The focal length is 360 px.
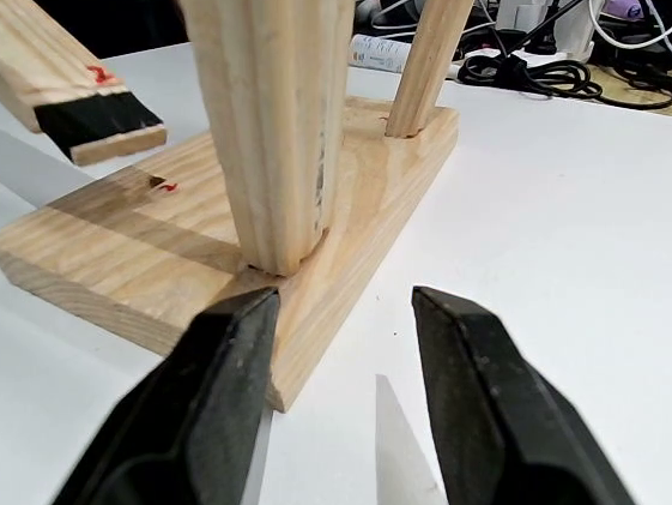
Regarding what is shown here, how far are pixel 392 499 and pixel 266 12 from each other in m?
0.116

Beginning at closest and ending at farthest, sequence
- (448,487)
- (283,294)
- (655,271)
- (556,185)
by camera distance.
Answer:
(448,487) → (283,294) → (655,271) → (556,185)

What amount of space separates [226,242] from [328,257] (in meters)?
0.041

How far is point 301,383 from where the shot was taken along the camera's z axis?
0.119 m

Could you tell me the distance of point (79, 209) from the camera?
0.163m

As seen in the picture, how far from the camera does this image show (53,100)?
136 millimetres

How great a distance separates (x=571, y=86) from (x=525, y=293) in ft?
1.146

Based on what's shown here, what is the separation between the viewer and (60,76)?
0.143 meters

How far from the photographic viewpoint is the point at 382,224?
0.160 meters

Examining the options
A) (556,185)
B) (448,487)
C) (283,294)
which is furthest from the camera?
(556,185)

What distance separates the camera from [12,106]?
0.450ft

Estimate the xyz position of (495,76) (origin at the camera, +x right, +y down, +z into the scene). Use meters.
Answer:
(0.172, -0.189, 0.399)

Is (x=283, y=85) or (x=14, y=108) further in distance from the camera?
(x=14, y=108)

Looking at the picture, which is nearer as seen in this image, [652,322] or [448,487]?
[448,487]

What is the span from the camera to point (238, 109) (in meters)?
0.082

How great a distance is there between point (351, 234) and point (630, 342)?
0.113 meters

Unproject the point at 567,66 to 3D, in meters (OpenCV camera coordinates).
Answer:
(0.243, -0.194, 0.387)

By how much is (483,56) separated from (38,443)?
481mm

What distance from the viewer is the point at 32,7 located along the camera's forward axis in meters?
0.155

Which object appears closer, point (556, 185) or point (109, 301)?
point (109, 301)

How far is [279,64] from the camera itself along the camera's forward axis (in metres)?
0.074

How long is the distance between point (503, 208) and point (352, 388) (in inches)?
5.61

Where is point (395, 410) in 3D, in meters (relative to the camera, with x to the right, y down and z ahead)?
(0.019, 0.051, 0.114)
